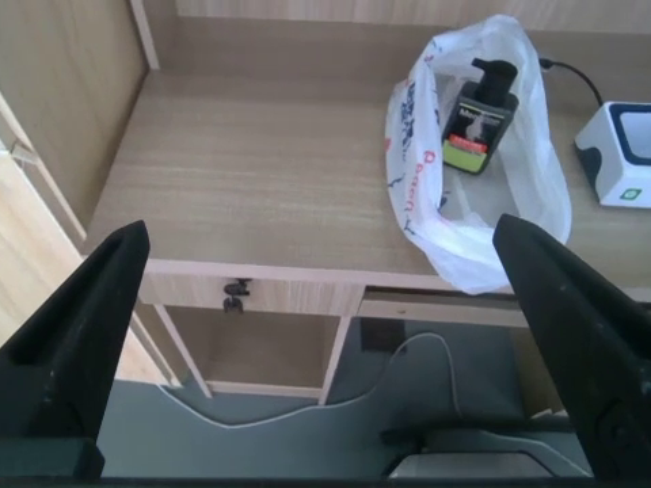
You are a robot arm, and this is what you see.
Q1. To blur out the bag at <445, 228> for privacy, which half of the image should I blur, left or right?
A1. Right.

Q2. If this image were split down the middle into two tiles, which tile would lack the dark pump bottle at <487, 103>, right or left?
A2. Left.

Q3. Assuming grippers parked at each side edge of the image and the closer one picks things up, will the right gripper pick up the bag at <445, 228>?
A3. Yes.

Q4. From the viewpoint of someone looking back toward the camera, is the dark pump bottle at <487, 103> on their right or left?
A4. Left.

